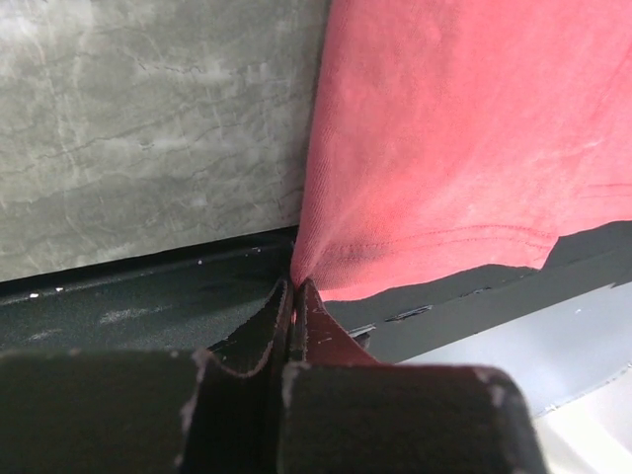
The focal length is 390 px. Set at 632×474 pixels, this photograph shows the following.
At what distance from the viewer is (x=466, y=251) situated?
0.585ft

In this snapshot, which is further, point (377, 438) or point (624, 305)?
point (624, 305)

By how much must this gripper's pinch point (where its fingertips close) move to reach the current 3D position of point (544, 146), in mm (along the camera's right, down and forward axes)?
(99, -55, 6)

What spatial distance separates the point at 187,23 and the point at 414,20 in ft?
0.190

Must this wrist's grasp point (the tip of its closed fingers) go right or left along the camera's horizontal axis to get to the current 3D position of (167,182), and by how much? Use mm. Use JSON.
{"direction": "left", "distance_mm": 34}

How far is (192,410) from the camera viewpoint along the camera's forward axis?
0.033m

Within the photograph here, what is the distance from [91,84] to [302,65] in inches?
1.94

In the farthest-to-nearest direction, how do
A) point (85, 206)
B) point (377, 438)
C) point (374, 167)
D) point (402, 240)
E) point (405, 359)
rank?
point (405, 359)
point (402, 240)
point (374, 167)
point (85, 206)
point (377, 438)

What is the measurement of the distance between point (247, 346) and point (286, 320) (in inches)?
0.85

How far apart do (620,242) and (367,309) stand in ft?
0.662

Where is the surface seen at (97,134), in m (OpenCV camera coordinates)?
(-0.051, -0.025, 0.090)

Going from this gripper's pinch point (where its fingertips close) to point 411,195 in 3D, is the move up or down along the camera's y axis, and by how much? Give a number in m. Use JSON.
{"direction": "up", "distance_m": 0.034}

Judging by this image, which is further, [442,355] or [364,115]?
[442,355]

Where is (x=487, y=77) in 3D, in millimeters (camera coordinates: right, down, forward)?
(55, -52, 123)

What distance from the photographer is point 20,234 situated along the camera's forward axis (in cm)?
9.9

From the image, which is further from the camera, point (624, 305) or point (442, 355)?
point (624, 305)

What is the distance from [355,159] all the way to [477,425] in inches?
3.91

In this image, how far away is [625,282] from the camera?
0.327 m

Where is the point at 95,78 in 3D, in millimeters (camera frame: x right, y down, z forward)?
(-47, -35, 83)

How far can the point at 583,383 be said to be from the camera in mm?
602

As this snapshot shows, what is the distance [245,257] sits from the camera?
134 mm

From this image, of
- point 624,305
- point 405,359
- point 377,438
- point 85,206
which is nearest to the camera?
point 377,438

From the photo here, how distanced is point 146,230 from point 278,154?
0.045 meters

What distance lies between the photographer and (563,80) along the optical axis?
13.7 centimetres

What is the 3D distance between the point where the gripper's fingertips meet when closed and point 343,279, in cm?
1.8

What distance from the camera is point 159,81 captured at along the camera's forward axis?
88 millimetres

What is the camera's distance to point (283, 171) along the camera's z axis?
0.118 m
